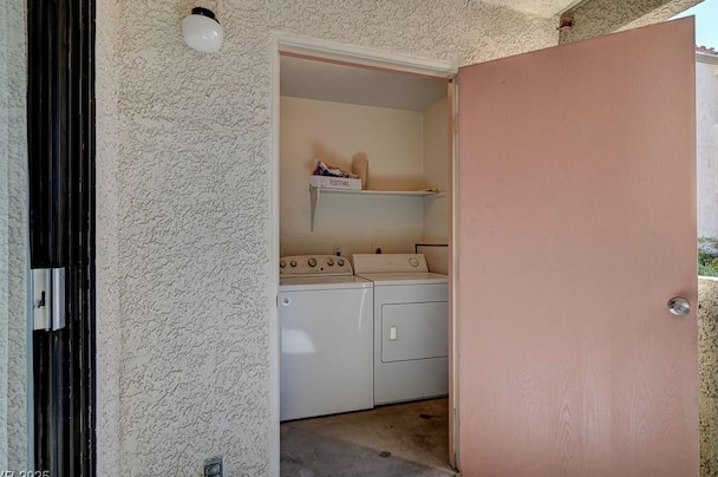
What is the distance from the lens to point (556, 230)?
5.01 ft

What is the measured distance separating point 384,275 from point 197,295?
5.79 ft

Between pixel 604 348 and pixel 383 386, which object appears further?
pixel 383 386

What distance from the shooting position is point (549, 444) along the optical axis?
1.54m

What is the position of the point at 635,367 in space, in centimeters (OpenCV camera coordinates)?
(117, 55, 138)

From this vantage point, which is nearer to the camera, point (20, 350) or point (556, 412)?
point (20, 350)

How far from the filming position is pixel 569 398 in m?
1.50

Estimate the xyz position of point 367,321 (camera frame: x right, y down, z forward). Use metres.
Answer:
(0.07, 0.64, 2.51)

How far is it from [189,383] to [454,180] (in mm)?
1606

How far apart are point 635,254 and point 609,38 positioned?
3.11 feet

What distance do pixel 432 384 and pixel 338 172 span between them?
202 cm

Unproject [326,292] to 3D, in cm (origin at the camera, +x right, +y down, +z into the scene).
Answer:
(-24, 40, 242)

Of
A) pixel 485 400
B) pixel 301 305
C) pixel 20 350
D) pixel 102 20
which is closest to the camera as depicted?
pixel 20 350

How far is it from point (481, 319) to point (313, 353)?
126 centimetres

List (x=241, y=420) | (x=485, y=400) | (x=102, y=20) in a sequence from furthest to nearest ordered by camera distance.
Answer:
(x=485, y=400) → (x=241, y=420) → (x=102, y=20)

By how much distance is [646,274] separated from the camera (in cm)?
136

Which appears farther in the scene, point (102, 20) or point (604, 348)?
point (604, 348)

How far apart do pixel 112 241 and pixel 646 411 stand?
2.23 meters

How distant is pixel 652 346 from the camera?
4.43ft

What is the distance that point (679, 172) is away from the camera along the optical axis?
4.31 feet

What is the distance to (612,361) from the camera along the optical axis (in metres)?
1.42

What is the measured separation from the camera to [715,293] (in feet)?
4.60

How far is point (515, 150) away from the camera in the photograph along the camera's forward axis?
63.7 inches
